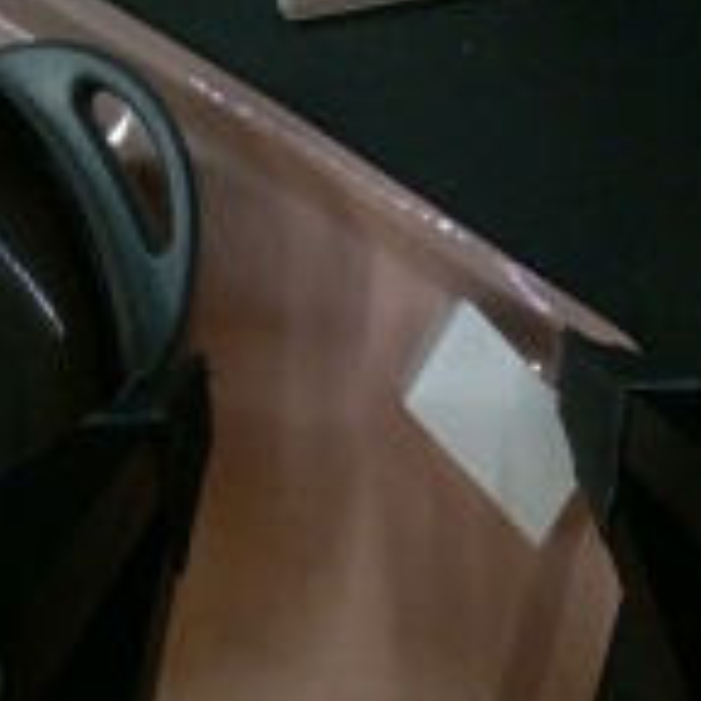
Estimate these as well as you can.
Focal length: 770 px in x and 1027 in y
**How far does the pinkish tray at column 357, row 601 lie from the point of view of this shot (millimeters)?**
Around 221 mm.

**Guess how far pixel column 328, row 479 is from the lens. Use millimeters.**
Around 221 mm.

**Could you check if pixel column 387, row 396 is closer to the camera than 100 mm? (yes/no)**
No.

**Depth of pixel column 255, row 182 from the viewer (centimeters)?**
Around 22.0 cm.

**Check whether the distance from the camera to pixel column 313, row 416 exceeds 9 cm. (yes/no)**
Yes.

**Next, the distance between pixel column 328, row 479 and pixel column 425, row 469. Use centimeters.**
Around 2.8 cm.

